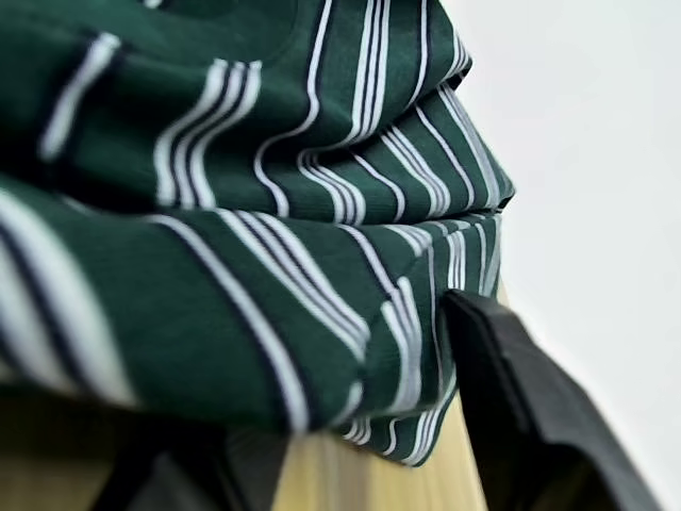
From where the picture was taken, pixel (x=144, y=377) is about 1.9 in away.
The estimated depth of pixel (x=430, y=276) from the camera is 3.5 in.
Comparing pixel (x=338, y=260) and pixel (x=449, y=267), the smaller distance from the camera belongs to pixel (x=338, y=260).
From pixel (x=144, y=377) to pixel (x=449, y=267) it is 3.3 in.
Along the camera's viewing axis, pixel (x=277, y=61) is 3.0 in out.
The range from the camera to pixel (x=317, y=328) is 2.4 in.
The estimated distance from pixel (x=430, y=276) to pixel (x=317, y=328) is 1.6 in.
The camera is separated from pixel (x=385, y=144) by 4.2 in.
